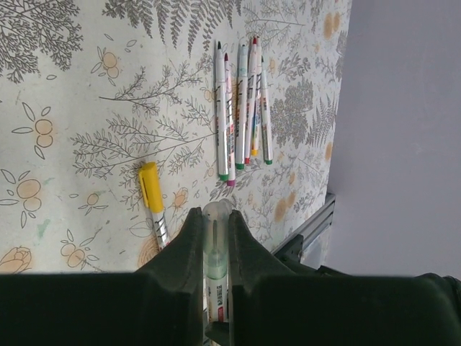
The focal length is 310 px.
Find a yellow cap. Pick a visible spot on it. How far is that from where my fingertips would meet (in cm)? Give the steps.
Where the fingertips would meet: at (219, 215), depth ~ 14.9 cm
Yellow cap: at (148, 173), depth ~ 23.8 cm
Ahead = object depth - fingertip depth = 23.8 - 14.9 = 8.9 cm
Right of the fingertips ~ -5.5 cm
Down from the fingertips ~ -2.1 cm
Straight-line distance = sqrt(ahead**2 + right**2 + down**2) = sqrt(8.9**2 + (-5.5)**2 + (-2.1)**2) = 10.7 cm
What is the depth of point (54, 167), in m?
0.19
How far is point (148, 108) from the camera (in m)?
0.24
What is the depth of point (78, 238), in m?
0.21
